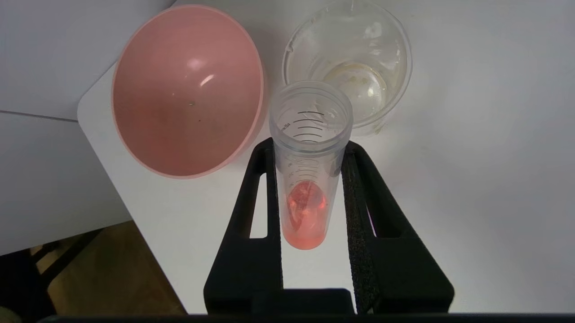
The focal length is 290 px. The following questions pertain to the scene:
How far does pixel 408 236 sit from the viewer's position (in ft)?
0.255

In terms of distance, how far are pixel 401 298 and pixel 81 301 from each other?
180.9cm

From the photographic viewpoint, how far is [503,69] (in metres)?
0.250

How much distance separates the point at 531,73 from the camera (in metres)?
0.245

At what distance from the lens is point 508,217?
0.821ft

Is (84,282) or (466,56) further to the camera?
(84,282)

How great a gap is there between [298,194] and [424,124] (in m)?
0.192

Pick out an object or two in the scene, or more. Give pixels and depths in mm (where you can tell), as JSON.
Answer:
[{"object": "pink bowl", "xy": [186, 90], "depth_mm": 314}, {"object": "beaker", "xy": [348, 67]}]

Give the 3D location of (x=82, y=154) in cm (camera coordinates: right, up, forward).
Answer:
(-33.0, 0.8, 46.9)

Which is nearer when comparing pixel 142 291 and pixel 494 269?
pixel 494 269

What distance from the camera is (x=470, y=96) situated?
257mm

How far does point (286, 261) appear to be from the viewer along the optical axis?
306mm

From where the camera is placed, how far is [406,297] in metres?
0.064

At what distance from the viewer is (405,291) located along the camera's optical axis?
0.065 metres

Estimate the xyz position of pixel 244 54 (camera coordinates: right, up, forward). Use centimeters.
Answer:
(-3.8, 9.8, 27.1)

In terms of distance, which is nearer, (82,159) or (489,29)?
(489,29)

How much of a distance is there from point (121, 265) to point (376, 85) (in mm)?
1465

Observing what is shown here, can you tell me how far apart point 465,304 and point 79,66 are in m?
0.469
